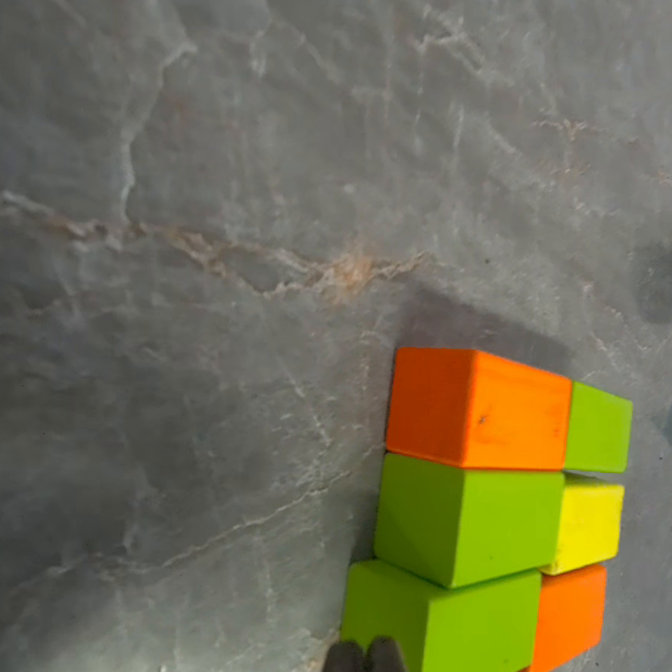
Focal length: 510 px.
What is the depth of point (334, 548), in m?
0.144
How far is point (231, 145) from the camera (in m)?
0.116
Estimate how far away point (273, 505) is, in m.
0.129
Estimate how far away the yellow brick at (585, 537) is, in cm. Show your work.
Physical span ≈ 3.2 cm
Endpoints: (578, 568), (600, 481)
Span in pixels = sqrt((600 - 578)^2 + (568 - 481)^2) = 90 px
Distance from the camera = focal length * physical span / span in pixels = 510 * 3.2 / 90 = 18.1 cm
